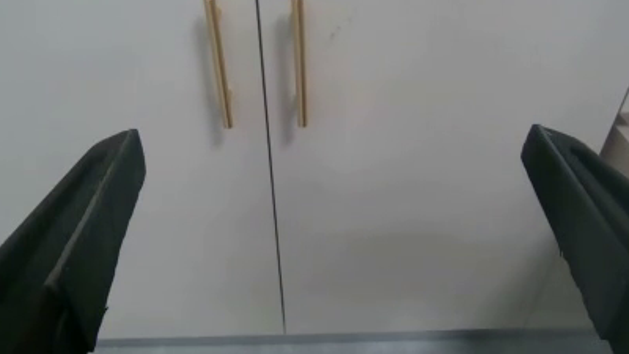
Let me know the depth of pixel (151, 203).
656 millimeters.
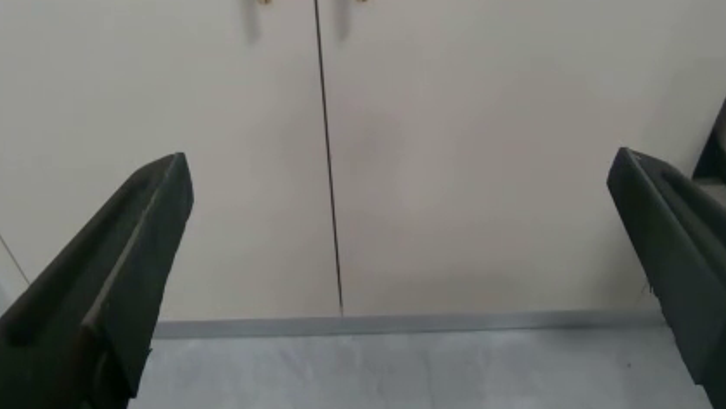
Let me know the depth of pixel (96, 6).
489 millimeters.
